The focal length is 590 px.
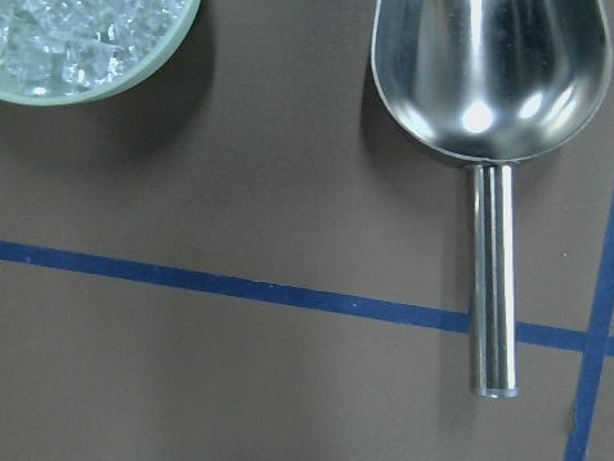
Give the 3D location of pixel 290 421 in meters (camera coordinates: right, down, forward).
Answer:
(-0.009, 0.098, 0.303)

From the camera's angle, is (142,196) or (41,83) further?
(142,196)

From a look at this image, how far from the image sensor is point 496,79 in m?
0.26

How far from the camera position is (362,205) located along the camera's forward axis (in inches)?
11.65

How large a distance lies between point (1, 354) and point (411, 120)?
24.2 centimetres

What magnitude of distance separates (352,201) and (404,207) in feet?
0.09

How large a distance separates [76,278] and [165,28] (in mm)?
134

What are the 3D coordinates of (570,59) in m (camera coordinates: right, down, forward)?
(0.111, -0.072, 0.253)

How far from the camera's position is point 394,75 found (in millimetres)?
260

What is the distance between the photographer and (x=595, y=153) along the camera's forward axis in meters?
0.29

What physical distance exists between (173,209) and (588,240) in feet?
0.68

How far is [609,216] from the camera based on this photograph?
0.939ft

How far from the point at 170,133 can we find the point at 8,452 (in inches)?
7.54

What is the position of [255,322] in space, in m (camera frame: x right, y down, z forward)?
(-0.026, 0.047, 0.302)

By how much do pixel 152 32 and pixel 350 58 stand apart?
9.4 centimetres

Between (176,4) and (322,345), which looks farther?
(322,345)

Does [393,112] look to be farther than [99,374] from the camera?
No

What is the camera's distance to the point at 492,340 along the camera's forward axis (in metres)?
0.24

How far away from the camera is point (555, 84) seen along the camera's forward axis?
0.26 m

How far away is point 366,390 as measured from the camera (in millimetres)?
299

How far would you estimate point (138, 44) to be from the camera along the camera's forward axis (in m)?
0.27
